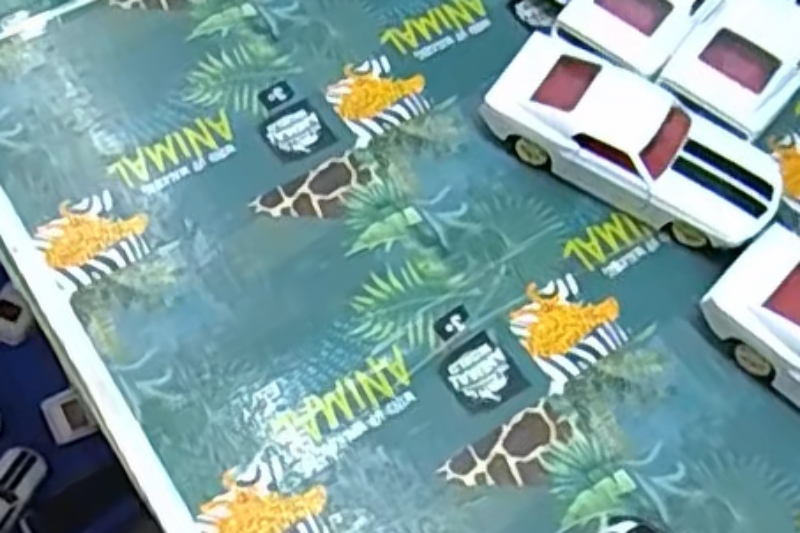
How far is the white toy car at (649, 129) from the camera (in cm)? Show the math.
Endpoints: (498, 77), (774, 217)
Real size ≈ 13.6 cm
Size in pixels = √((774 - 498)² + (217 - 77)²) = 309 px
Focal length ≈ 1010 px
Distance = focal length · real size / size in pixels = 1010 · 13.6 / 309 = 44.5 cm
